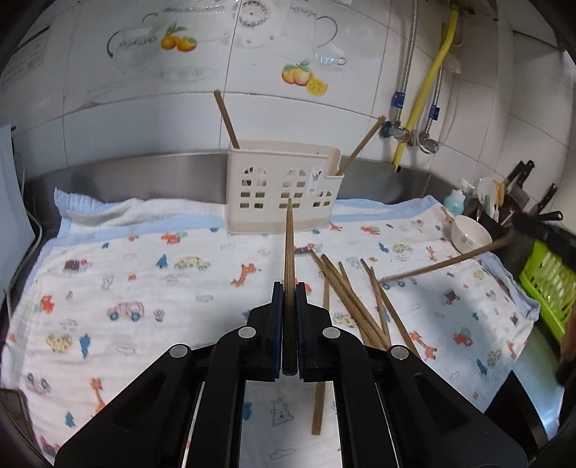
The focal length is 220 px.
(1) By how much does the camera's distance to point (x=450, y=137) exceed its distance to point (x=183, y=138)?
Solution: Roughly 18.3cm farther from the camera.
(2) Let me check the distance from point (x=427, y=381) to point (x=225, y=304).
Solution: The distance is about 23.1cm.
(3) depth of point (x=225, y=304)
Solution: That's 24.4cm.
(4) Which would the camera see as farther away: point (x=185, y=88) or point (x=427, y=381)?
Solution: My answer is point (x=185, y=88).
